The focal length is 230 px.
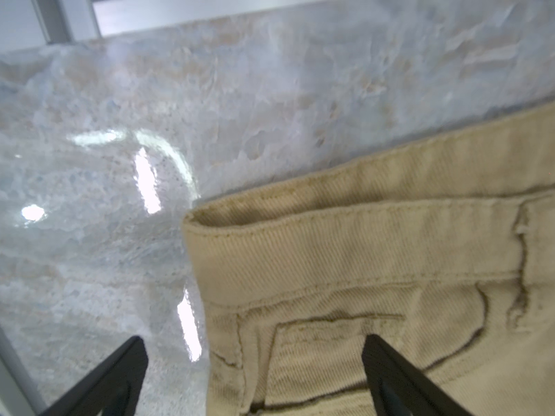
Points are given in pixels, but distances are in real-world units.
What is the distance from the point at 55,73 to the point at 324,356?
0.448ft

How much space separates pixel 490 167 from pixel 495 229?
2.2 cm

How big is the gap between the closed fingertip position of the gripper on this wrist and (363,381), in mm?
52

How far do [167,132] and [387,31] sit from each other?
7.8 centimetres

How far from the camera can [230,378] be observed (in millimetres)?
98

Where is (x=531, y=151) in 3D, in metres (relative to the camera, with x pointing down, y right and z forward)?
(-0.018, 0.088, 0.090)

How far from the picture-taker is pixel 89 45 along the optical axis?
0.219 feet

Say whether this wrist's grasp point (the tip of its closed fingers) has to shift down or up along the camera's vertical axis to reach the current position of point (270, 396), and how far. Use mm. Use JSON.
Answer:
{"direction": "down", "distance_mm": 27}

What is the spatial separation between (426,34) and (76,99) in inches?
4.51

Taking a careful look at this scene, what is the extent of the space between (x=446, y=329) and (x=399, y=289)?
0.03m

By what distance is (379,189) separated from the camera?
0.09 meters

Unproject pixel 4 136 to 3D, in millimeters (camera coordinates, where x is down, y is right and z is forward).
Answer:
(-22, -90, 68)

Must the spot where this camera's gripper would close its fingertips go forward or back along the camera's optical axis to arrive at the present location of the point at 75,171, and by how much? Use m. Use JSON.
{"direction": "back", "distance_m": 0.019}

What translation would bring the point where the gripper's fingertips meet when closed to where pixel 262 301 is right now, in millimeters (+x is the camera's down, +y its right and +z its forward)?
(-21, 3, -10)

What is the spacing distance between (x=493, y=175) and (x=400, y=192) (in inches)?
1.30

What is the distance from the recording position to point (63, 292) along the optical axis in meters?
0.09

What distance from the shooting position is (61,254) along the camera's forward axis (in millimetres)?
82

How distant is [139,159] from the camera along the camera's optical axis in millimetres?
77

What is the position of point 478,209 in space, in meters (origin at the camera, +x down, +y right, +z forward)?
(0.001, 0.072, 0.091)

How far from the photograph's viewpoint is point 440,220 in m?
0.09

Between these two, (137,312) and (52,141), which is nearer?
(52,141)

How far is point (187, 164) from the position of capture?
0.263ft

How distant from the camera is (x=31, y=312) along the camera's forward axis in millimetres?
86
